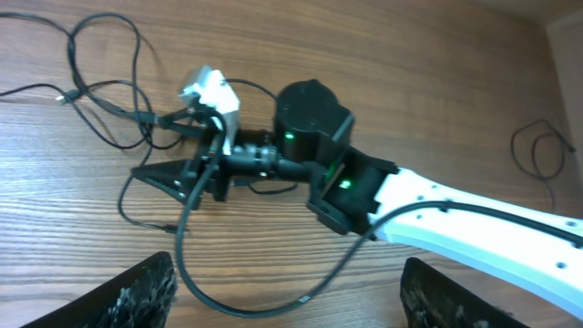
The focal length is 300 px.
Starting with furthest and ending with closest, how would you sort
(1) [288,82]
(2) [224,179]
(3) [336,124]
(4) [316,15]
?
(4) [316,15], (1) [288,82], (2) [224,179], (3) [336,124]

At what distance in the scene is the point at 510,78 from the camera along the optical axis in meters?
0.756

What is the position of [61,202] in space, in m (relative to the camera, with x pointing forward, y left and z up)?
(0.355, 0.280, -0.046)

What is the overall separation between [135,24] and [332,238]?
0.443 m

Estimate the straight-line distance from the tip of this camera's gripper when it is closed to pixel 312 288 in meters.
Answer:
0.391

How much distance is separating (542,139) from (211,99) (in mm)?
871

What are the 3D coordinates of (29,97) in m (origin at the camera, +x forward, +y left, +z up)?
(0.363, 0.326, 0.084)

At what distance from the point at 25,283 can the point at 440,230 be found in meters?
0.438

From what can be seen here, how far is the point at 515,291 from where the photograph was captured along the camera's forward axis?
0.614 m

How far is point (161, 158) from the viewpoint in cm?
40.7

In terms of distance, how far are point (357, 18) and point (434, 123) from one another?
270 millimetres

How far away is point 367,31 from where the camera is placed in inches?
23.56

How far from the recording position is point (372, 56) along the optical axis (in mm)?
590

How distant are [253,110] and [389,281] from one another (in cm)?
36.9

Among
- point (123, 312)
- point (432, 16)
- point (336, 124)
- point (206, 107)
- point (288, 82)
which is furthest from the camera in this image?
point (432, 16)

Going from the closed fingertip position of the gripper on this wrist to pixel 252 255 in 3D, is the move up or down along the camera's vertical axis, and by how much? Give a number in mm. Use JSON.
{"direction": "down", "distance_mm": 98}

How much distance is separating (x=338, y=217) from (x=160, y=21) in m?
0.393

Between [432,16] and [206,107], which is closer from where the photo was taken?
[206,107]

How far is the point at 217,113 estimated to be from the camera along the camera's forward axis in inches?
10.83

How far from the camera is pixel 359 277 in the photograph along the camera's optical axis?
48.6 centimetres

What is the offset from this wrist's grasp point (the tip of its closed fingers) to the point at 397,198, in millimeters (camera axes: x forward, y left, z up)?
(174, -97, 3)

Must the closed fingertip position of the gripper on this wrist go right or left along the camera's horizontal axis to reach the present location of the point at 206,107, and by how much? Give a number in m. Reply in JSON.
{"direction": "left", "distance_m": 0.078}

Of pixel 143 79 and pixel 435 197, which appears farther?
pixel 143 79

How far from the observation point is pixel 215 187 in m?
0.314

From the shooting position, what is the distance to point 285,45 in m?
0.518

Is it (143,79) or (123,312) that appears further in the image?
(143,79)

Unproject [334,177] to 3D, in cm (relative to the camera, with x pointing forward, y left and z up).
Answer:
(30.4, -4.4, -1.3)
